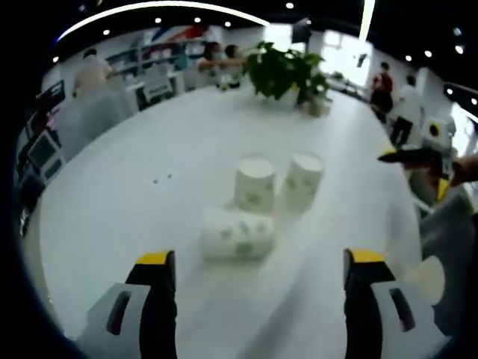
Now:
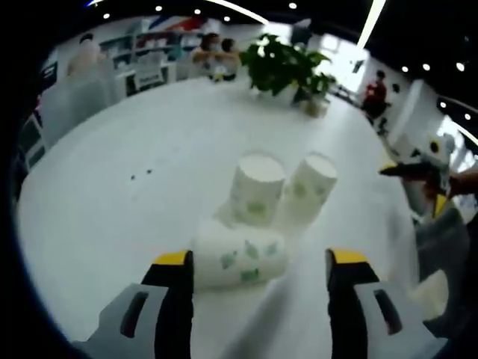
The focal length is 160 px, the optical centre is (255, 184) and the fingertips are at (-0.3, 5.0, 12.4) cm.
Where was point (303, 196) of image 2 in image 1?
[294, 188]
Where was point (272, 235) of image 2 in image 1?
[264, 217]
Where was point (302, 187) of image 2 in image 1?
[293, 180]
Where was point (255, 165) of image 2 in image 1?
[250, 165]
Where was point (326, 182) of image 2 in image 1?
[313, 175]
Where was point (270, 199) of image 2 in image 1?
[263, 191]
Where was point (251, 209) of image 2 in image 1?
[249, 199]
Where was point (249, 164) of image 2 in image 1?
[246, 164]
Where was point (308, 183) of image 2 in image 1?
[297, 177]
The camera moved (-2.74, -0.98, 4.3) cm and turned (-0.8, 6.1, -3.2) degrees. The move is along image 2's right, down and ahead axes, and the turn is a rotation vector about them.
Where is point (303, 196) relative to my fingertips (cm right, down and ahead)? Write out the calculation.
In image 1: (294, 188)
Lens distortion: small
Without the rotation = (294, 188) rotated by (0.8, -6.1, 3.2) degrees = (276, 187)
Shift in x = 276 - 303 = -27 px
Pixels from centre = 276 - 255 = 21 px
Depth = (focal length * move right - pixels from centre * move ahead) / shift = (160 * (-2.74) - 21 * 4.3) / (-27) = (-438.4 - 90.3) / (-27) = -528.7 / (-27) = 19.6 cm
Right of the camera: about 6.1 cm
Down from the camera: about 1.6 cm
From the fingertips = (right, down, depth) - fingertips = (6.1, 1.6, 19.6) - (-0.3, 5.0, 12.4) = (6.4, -3.4, 7.2) cm
Would closing now pinch that exact spot? no
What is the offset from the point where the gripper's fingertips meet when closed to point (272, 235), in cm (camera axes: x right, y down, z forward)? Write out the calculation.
In image 1: (264, 217)
Lens distortion: small
Without the rotation = (264, 217) rotated by (0.8, -6.1, 3.2) degrees = (245, 215)
Shift in x = 245 - 272 = -27 px
Pixels from centre = 245 - 255 = -10 px
Depth = (focal length * move right - pixels from centre * move ahead) / shift = (160 * (-2.74) - (-10) * 4.3) / (-27) = (-438.4 - (-43)) / (-27) = -395.4 / (-27) = 14.6 cm
Right of the camera: about 1.7 cm
Down from the camera: about 4.9 cm
From the fingertips = (right, down, depth) - fingertips = (1.7, 4.9, 14.6) - (-0.3, 5.0, 12.4) = (2.0, -0.1, 2.2) cm
Would closing now pinch that exact spot? no
